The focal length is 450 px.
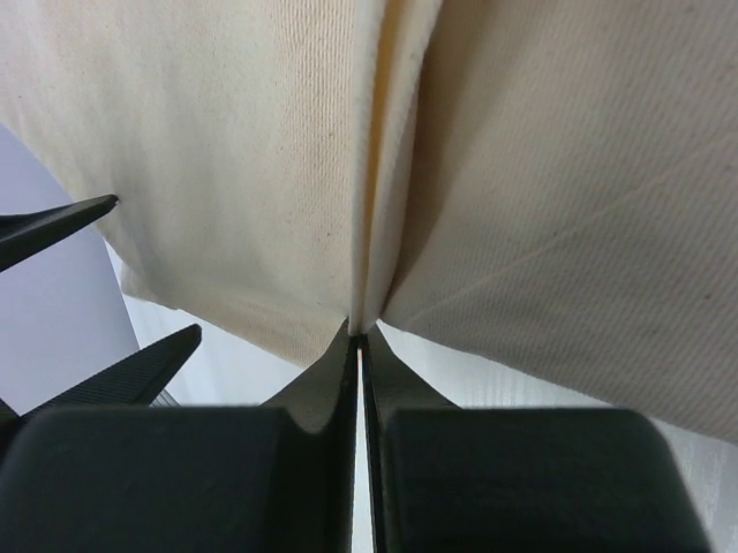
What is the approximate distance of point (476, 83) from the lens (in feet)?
0.349

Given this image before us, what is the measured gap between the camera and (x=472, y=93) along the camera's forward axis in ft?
0.355

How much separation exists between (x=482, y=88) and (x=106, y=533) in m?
0.109

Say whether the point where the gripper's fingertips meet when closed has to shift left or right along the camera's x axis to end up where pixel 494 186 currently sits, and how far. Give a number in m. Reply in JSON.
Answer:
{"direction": "right", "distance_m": 0.034}

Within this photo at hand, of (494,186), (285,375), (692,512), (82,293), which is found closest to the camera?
(692,512)

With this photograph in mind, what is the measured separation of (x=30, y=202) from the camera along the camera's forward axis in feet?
1.905

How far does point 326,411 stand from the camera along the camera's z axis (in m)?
0.078

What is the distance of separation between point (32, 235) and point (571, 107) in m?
0.154

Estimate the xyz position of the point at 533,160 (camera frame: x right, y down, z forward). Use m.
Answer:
(0.039, -0.026, 0.103)

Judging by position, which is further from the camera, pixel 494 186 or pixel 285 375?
pixel 285 375

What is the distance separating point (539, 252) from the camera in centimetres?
11.0

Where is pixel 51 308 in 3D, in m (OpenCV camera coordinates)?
(-0.449, 0.048, 0.633)

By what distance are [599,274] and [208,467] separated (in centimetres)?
10.0

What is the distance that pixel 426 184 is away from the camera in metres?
0.126

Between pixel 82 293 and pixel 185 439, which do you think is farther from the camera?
pixel 82 293

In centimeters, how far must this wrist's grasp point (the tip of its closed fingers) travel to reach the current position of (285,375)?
14.8

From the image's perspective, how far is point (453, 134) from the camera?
0.376ft

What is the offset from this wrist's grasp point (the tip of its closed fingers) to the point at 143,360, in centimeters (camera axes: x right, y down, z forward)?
(-8.9, 1.5, 3.1)

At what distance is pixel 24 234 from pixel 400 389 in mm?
127

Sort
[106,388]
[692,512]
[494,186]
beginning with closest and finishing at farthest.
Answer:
[692,512] < [494,186] < [106,388]

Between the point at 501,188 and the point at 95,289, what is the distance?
0.707m

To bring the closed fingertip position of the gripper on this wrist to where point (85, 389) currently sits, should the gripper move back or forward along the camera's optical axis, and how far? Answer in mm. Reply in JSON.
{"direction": "forward", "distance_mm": 28}

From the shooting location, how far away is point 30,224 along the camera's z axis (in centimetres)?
14.1

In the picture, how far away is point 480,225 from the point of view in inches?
4.65

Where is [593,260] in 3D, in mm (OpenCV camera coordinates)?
(54, -3, 104)
